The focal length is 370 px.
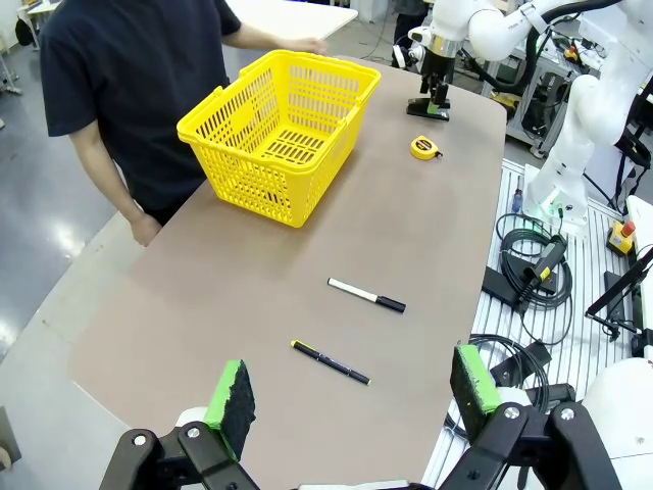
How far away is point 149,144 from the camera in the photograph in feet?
2.422

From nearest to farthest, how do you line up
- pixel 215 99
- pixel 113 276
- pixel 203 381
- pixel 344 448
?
pixel 344 448 → pixel 203 381 → pixel 215 99 → pixel 113 276

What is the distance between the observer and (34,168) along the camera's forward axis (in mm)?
2109

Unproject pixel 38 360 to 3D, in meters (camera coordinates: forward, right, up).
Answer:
(1.324, -1.372, -0.538)

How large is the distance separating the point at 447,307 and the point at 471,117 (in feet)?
2.036

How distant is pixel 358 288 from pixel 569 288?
0.584 metres

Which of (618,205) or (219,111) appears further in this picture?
(618,205)

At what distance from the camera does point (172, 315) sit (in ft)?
1.880

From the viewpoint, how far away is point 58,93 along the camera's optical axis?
0.548 metres

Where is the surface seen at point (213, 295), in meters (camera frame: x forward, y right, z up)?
(0.599, -0.188, -0.080)

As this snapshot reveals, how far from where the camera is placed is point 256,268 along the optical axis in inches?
24.93

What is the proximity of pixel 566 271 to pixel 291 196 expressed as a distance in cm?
73.5

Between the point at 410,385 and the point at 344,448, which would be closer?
the point at 344,448

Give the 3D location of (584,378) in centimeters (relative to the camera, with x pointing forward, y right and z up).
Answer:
(66.4, 59.5, -29.9)

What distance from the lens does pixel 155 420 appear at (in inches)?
18.56

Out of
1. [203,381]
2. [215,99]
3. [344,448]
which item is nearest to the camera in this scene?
[344,448]

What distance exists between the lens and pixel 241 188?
2.076ft

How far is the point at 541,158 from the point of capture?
228.1 cm

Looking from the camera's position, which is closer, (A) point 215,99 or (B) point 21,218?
(A) point 215,99

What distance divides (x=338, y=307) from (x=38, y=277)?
1.887 m

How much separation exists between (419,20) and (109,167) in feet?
7.872

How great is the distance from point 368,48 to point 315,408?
343.9 cm

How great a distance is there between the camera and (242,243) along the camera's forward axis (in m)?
0.664
